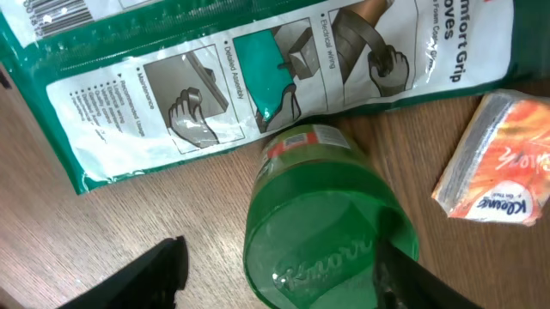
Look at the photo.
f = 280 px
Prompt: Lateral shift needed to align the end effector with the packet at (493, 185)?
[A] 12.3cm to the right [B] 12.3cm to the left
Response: [A] 12.3cm to the right

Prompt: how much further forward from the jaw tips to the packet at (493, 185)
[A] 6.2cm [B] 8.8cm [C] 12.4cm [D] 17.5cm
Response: [A] 6.2cm

